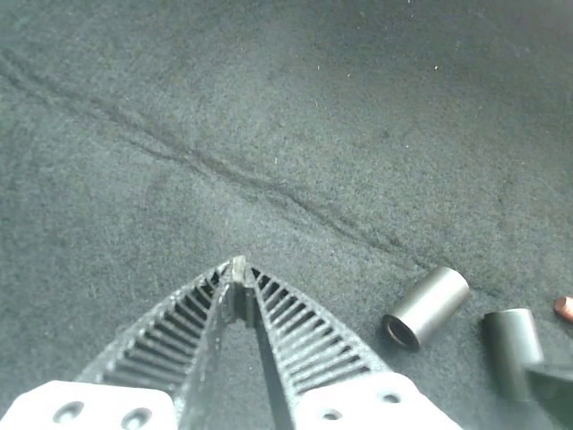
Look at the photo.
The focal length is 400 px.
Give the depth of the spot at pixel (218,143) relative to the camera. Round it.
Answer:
24cm
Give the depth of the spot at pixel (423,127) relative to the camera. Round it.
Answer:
28cm
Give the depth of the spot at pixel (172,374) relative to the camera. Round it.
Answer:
8cm
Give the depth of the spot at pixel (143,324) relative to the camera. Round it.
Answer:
9cm
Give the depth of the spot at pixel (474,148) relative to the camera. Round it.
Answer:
28cm
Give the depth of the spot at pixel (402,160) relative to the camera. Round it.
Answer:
26cm
